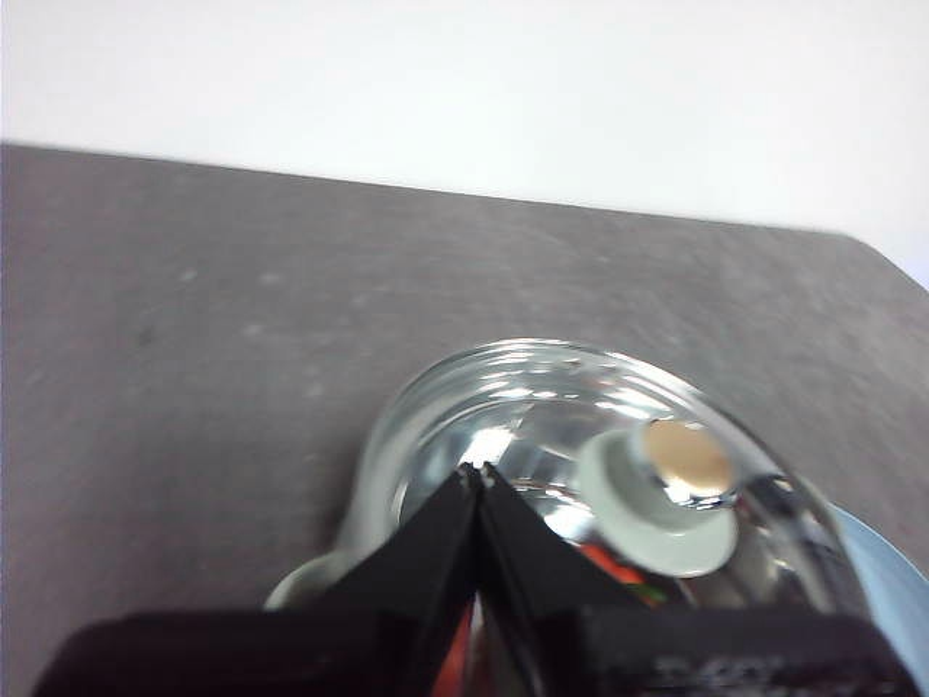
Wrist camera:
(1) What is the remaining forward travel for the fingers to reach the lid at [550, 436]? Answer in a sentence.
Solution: The approach-axis offset between the TCP and the lid at [550, 436] is 0.227 meters.
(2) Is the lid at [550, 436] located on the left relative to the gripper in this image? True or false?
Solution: false
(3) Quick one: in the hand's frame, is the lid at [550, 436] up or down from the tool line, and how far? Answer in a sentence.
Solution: The TCP, moving up or down in the gripper's frame to center on the lid at [550, 436], needs to go 0.110 meters down.
